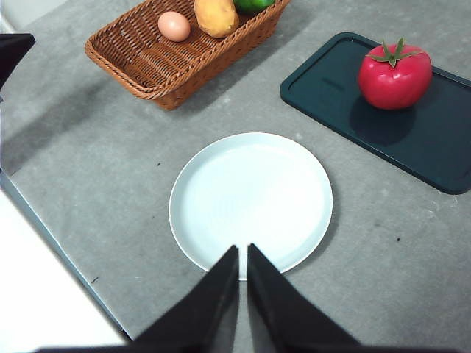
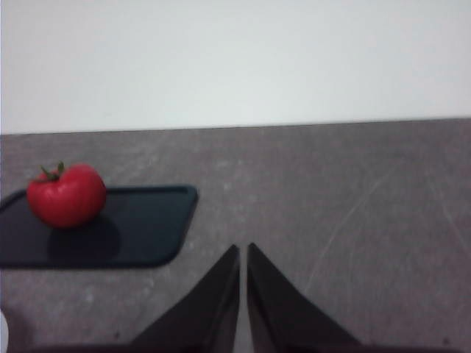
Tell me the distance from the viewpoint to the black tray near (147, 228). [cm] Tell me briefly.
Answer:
Estimated at 38.6 cm.
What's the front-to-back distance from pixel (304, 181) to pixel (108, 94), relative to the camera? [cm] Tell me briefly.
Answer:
22.4 cm more distance.
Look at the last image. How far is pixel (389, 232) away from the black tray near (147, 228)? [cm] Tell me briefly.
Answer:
Roughly 27.0 cm.
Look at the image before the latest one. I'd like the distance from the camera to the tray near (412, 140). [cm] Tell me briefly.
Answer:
It's 39.7 cm away.
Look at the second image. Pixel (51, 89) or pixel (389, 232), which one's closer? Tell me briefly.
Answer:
Should be pixel (389, 232).
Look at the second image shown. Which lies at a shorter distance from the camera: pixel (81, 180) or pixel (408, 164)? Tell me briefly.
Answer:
Pixel (81, 180) is nearer the lens.
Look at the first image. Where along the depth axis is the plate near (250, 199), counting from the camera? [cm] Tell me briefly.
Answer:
Maybe 39.0 cm.
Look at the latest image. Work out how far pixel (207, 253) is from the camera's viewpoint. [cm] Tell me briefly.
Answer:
Estimated at 34.8 cm.
